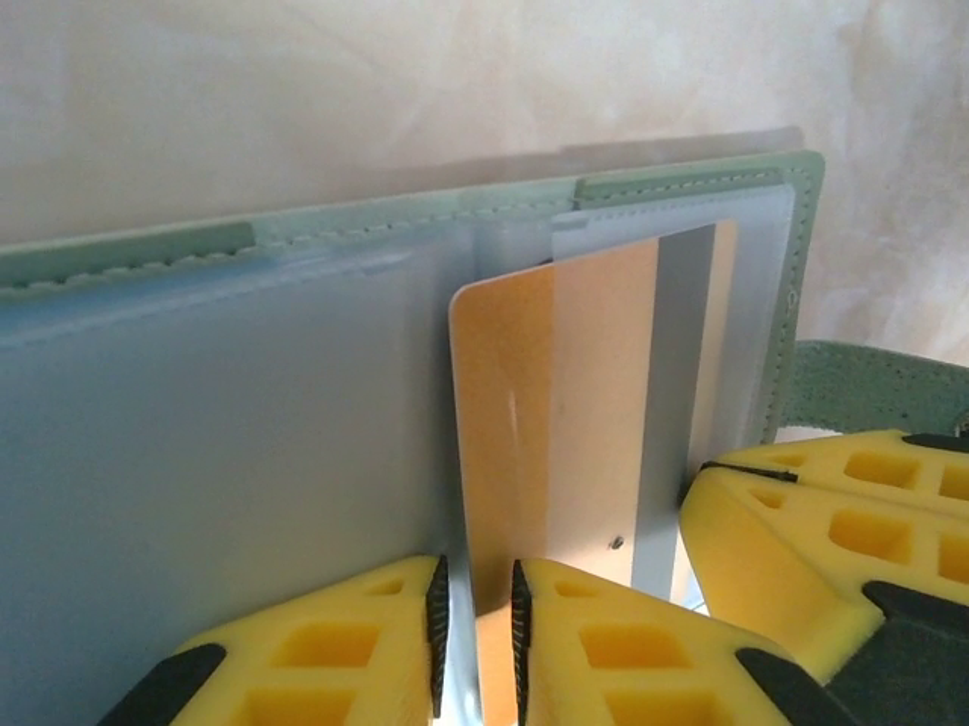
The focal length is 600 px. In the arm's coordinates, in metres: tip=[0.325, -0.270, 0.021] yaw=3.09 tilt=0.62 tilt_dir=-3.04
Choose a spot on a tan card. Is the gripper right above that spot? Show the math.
Tan card: pixel (560, 424)
Spot straight below the gripper: (479, 585)
Gap right in the picture ≈ 0.013 m
Gap up in the picture ≈ 0.026 m
Picture right, in the arm's axes = (cos(yaw), sin(yaw)) = (cos(3.09), sin(3.09)) = (-0.999, 0.052)
Picture up, in the arm's axes = (-sin(yaw), cos(yaw)) = (-0.052, -0.999)
Move = gap right × picture right + gap up × picture up = 0.013 × (-0.999, 0.052) + 0.026 × (-0.052, -0.999) = (-0.014, -0.025) m
Goal = tip + move = (0.325, -0.270) + (-0.014, -0.025) = (0.311, -0.295) m
Distance to move = √((-0.014)² + (-0.025)²) = 0.029 m
Lined up (within 0.02 m)? 0.029 ≥ 0.02, so no
